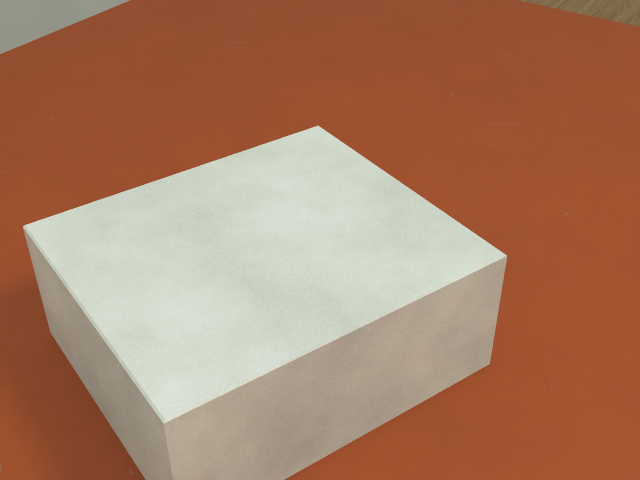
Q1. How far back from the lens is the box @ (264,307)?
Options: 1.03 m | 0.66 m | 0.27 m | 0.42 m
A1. 0.27 m

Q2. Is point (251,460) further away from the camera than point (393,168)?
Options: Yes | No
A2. No

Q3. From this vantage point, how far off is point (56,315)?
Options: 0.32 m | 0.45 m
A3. 0.32 m

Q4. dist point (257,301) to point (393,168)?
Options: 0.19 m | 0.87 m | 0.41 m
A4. 0.19 m

